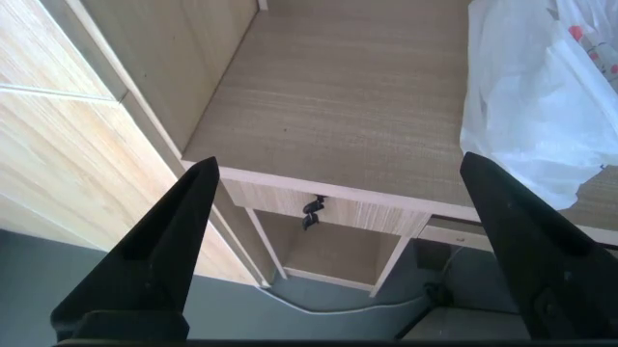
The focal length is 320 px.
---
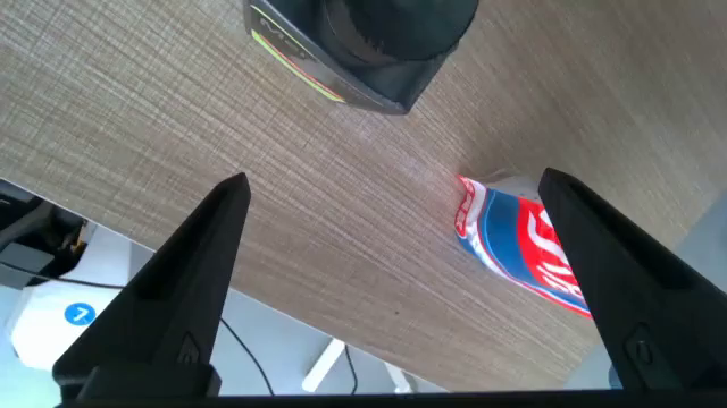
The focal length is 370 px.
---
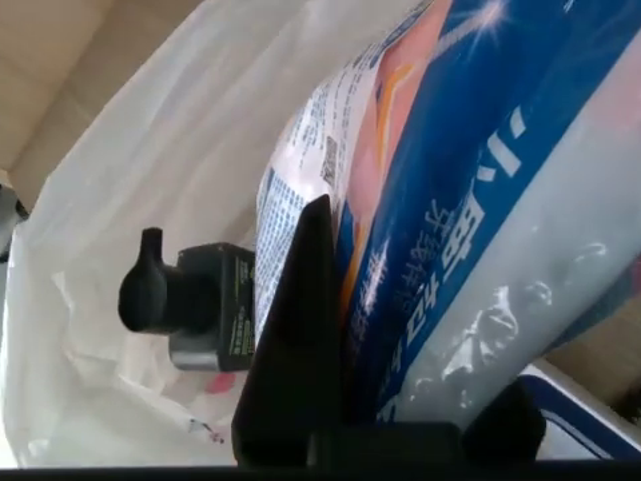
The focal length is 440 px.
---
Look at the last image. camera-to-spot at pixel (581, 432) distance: 157 mm
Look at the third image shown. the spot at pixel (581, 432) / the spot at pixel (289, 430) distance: 143 mm
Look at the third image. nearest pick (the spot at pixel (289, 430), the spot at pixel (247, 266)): the spot at pixel (289, 430)
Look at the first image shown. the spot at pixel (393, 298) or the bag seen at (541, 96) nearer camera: the bag seen at (541, 96)
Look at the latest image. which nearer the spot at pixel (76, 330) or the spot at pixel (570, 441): the spot at pixel (570, 441)
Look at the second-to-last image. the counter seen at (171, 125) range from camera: 190 mm
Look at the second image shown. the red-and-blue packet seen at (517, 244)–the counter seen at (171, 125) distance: 188 mm
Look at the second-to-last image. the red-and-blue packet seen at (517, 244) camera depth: 187 mm
